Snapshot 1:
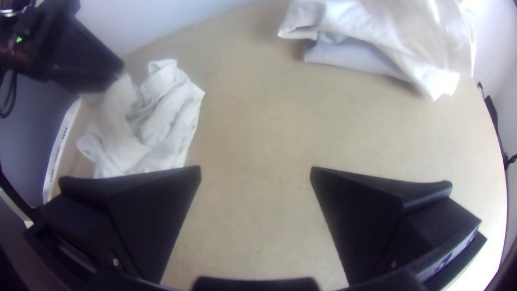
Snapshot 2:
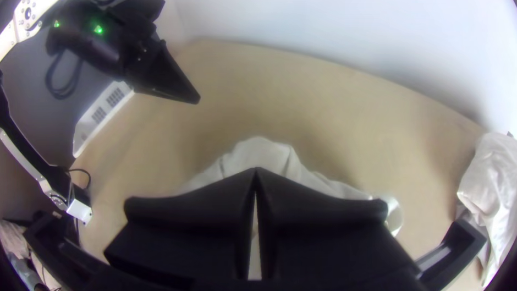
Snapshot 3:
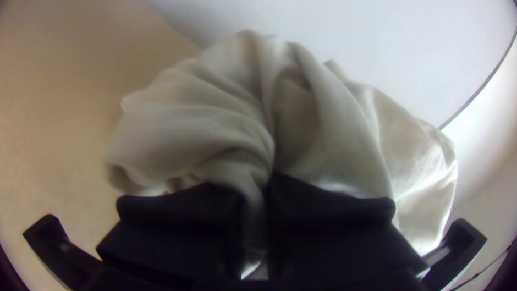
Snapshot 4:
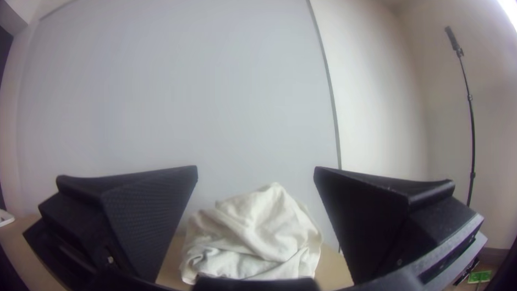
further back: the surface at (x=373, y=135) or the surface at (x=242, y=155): the surface at (x=373, y=135)
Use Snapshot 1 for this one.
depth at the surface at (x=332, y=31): 18 centimetres
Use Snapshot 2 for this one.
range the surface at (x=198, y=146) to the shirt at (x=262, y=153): 17 centimetres
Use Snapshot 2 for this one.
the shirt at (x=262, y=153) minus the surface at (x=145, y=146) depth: -16 centimetres
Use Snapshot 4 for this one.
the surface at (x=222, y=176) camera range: 68 centimetres
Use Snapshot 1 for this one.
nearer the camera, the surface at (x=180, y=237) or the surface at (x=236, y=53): the surface at (x=180, y=237)
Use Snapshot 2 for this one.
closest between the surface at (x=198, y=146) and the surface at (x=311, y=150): the surface at (x=311, y=150)
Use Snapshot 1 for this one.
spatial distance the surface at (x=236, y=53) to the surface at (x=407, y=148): 30 centimetres
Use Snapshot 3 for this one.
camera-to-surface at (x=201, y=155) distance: 9 centimetres
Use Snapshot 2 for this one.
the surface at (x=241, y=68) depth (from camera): 46 centimetres
